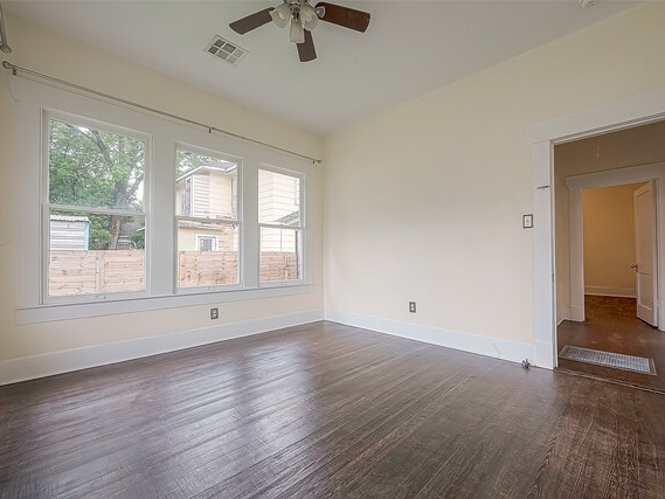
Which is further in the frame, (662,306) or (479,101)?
(662,306)

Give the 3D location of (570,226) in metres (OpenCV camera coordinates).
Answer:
(3.81, -0.37, 4.99)

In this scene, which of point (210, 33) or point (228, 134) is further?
point (228, 134)

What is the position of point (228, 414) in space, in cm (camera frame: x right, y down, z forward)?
(-67, 107, 211)

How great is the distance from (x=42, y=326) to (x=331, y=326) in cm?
307

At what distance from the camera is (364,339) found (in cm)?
390

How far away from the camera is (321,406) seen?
2.20m

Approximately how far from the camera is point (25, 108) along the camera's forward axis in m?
2.75

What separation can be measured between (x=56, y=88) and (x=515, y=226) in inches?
171

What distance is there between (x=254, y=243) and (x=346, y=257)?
1.36 m

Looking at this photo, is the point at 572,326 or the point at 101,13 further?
the point at 572,326

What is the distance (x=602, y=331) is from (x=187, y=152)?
18.7 feet

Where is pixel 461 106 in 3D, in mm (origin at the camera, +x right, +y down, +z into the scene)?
(1419, -1568, 3486)

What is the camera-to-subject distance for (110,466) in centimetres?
160

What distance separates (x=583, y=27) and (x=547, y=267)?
6.71ft

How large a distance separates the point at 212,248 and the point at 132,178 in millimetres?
1098

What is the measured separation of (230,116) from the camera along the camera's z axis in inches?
159

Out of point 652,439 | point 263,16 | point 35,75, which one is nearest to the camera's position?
point 652,439

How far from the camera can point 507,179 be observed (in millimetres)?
3115

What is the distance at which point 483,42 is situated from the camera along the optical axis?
112 inches

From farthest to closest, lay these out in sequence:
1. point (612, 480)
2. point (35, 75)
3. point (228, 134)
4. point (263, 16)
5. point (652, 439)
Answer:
point (228, 134) > point (35, 75) > point (263, 16) > point (652, 439) > point (612, 480)

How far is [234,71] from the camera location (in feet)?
11.1

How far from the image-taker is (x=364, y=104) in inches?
161
